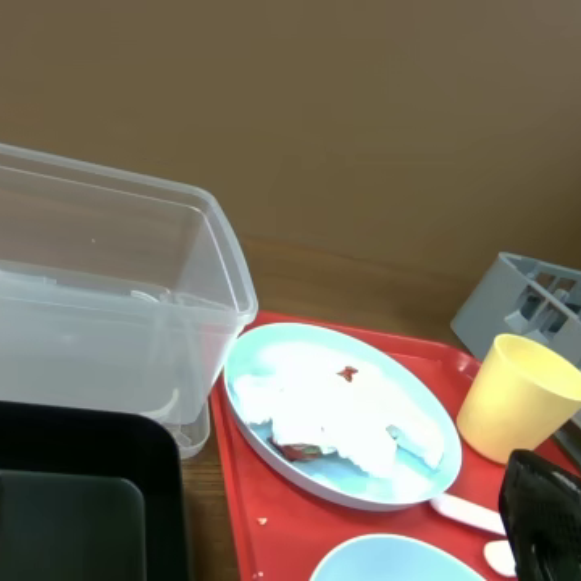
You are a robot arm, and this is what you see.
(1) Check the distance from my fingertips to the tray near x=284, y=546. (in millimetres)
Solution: 224 mm
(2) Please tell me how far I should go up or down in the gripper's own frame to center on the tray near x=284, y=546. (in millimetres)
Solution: down: 183 mm
